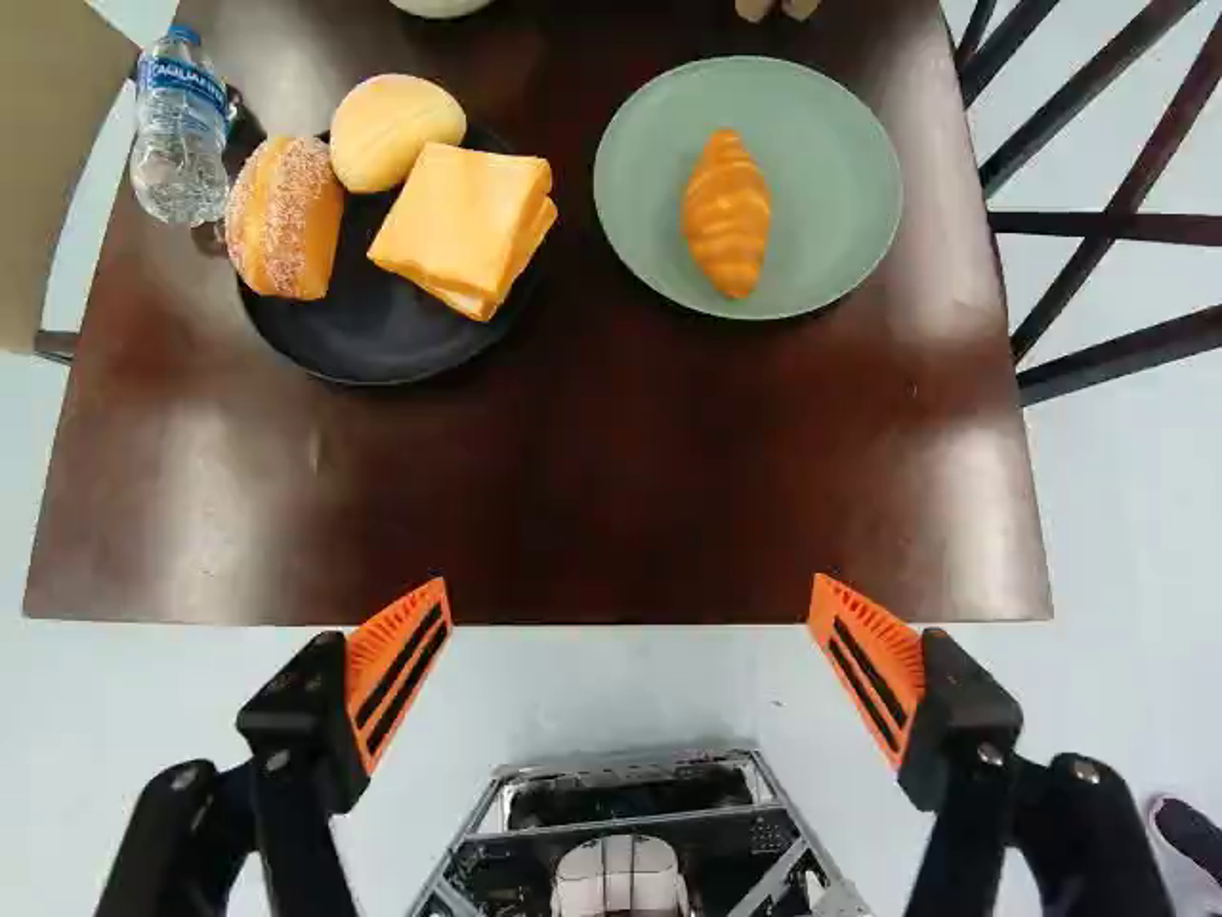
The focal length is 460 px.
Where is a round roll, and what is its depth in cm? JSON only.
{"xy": [398, 128], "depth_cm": 34.6}
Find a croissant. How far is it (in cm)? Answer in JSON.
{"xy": [724, 214], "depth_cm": 34.3}
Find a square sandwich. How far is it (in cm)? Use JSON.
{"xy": [463, 226], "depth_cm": 33.8}
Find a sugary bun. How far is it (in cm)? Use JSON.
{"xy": [283, 214], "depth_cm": 33.0}
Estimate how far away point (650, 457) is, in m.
0.353
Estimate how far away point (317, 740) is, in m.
0.107
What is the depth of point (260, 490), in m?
0.351
